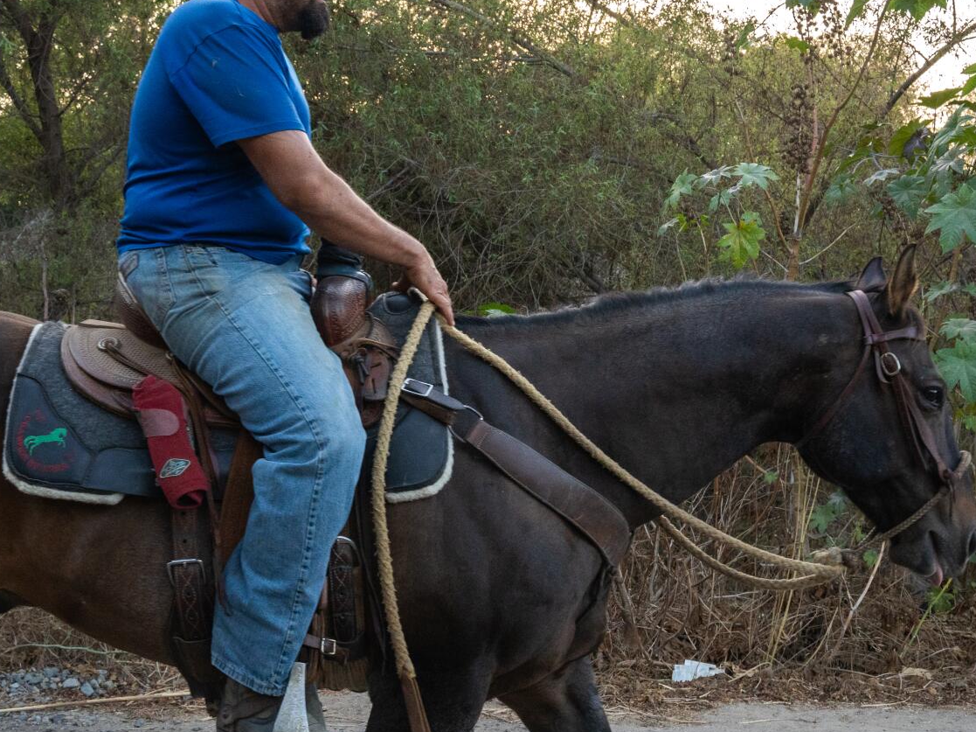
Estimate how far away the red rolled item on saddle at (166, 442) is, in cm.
299.4
